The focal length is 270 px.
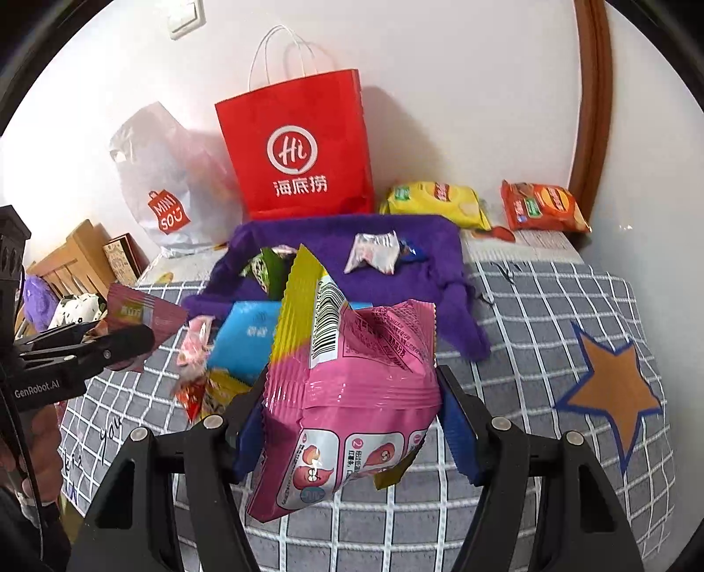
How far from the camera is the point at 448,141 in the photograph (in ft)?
1.421

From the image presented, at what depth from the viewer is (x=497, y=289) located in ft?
1.039

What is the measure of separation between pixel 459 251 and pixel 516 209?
198 millimetres

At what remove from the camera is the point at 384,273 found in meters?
0.355

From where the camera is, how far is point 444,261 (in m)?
0.325

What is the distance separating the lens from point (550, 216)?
15.64 inches

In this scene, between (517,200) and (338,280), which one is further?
(517,200)

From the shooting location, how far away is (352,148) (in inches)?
14.19

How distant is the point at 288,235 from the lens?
0.443m

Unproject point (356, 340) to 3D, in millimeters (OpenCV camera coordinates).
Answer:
(0, 14, 95)

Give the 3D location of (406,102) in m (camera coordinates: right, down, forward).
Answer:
(0.089, -0.355, 0.391)

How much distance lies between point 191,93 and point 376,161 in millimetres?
432

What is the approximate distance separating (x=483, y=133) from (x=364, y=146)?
0.813 ft

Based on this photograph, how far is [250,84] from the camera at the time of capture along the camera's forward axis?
365mm

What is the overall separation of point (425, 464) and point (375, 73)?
56.0 centimetres

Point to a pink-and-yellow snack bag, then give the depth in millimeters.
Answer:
(352, 379), 83 millimeters

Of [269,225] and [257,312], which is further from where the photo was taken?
[269,225]

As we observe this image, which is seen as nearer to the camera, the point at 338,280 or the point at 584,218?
the point at 338,280
